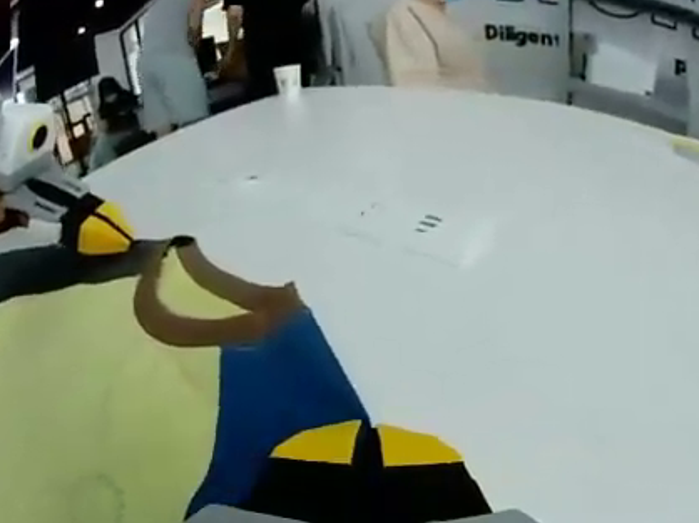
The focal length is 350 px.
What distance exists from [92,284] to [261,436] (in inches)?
7.93

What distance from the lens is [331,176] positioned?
0.34m

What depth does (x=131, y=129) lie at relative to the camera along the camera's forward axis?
2486mm

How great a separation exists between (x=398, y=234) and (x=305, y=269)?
0.07 meters

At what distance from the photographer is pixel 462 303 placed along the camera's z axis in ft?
0.58

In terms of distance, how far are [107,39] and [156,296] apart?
20.973 ft

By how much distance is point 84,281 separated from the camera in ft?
0.76

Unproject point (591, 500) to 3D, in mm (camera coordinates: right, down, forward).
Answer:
(86, 86, 83)

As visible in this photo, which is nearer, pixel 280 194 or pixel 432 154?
pixel 280 194

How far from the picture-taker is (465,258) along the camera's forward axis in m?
0.21

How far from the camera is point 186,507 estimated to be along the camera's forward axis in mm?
94

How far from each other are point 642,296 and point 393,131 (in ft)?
1.23

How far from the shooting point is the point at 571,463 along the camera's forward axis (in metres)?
0.10

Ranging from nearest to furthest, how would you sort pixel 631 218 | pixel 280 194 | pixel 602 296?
1. pixel 602 296
2. pixel 631 218
3. pixel 280 194

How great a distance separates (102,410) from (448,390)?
16.4 cm

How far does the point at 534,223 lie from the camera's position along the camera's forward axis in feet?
0.76

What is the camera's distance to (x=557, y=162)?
1.058 ft

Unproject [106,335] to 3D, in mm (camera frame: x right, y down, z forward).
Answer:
(-148, 45, 176)

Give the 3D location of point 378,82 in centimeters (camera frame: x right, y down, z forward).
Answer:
(20.8, -128.0, 230.4)

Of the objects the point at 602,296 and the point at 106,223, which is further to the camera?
the point at 106,223

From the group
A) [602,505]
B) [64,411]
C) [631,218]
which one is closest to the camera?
[602,505]

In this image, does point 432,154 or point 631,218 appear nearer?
point 631,218

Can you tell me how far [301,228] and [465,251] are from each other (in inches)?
4.67
